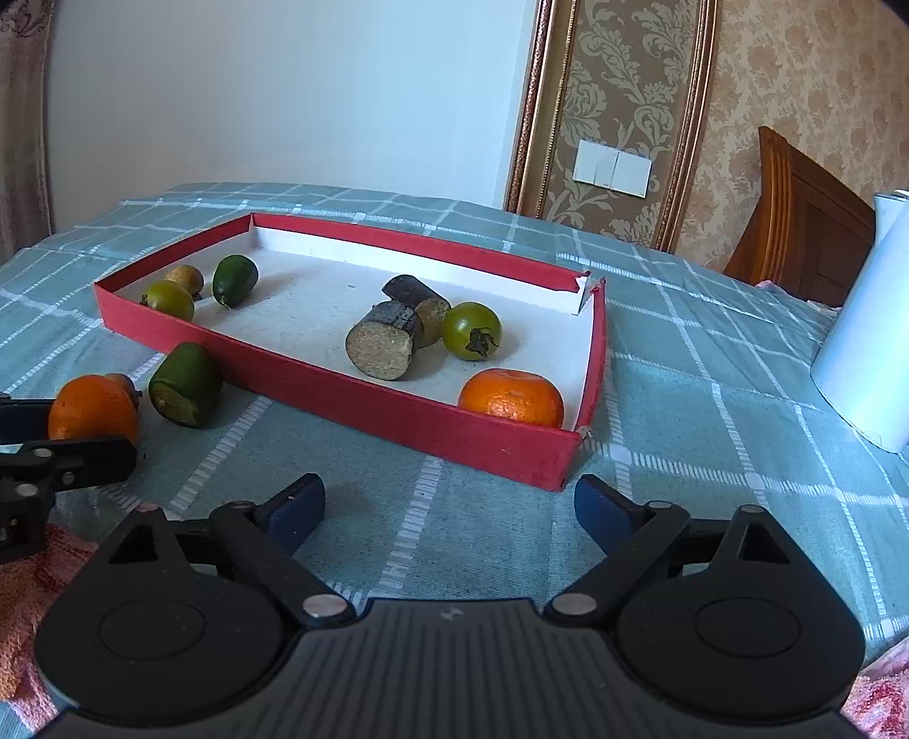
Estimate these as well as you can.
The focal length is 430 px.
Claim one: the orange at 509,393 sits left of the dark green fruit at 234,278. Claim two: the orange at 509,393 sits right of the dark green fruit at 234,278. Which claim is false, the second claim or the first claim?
The first claim.

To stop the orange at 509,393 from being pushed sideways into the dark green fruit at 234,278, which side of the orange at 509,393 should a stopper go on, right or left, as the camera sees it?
Left.

